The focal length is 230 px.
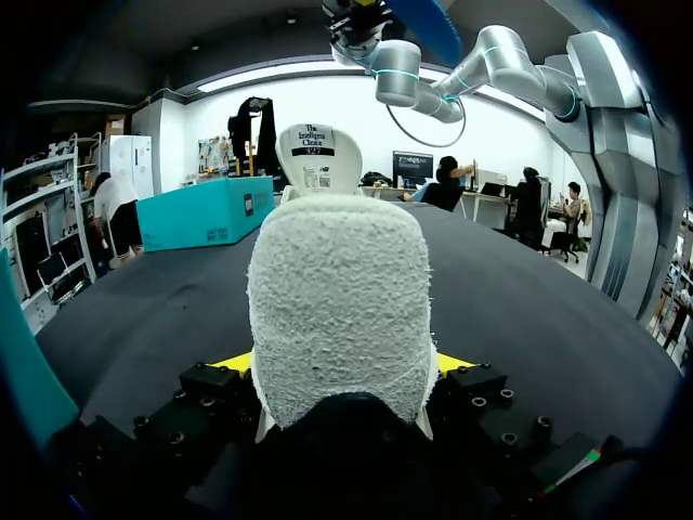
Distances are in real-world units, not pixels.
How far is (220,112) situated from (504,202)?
4.546 m

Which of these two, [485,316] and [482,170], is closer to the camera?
[485,316]

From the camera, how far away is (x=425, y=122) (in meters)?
2.727

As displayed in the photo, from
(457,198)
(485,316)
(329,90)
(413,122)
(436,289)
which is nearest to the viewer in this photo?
(485,316)

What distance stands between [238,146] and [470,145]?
3.257 meters

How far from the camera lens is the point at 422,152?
2893mm

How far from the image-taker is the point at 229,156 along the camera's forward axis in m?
2.810

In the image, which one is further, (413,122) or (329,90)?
(413,122)

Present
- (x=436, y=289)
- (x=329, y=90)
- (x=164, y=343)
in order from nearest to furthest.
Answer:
1. (x=164, y=343)
2. (x=436, y=289)
3. (x=329, y=90)

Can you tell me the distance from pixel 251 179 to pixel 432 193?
184.0 cm

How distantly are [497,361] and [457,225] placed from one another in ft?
1.701

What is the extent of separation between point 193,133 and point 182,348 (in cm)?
396.9

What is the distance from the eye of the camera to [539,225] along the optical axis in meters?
2.111

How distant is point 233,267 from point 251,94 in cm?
352.5

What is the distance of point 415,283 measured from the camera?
5.6 cm

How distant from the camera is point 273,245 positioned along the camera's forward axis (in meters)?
0.053

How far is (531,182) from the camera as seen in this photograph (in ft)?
6.649

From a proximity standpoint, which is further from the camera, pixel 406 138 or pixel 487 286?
pixel 406 138

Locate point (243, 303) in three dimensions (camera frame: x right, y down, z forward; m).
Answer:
(-0.111, 0.042, 0.231)

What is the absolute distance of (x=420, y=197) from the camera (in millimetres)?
2050

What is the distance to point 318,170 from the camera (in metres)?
0.162

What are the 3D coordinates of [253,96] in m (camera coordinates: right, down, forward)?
(-0.926, -1.725, 1.735)

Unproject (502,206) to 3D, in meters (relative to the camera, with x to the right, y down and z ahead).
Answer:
(2.703, -1.011, 3.133)
